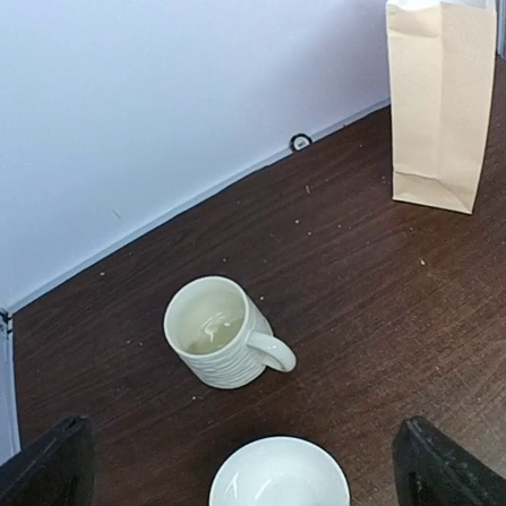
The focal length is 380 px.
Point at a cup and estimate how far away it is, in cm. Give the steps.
Pixel: (216, 329)
Edge pixels: (182, 287), (255, 379)
Size in the image = √((255 − 182)² + (379 − 287)²) = 117 px
True size ≈ 12.4 cm
Distance from the camera = focal length × true size / size in the image = 380 × 12.4 / 117 = 40.3 cm
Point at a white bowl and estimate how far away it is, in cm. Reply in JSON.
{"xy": [277, 471], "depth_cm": 30.9}
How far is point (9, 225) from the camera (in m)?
0.527
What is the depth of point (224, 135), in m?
0.584
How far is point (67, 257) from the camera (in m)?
0.611
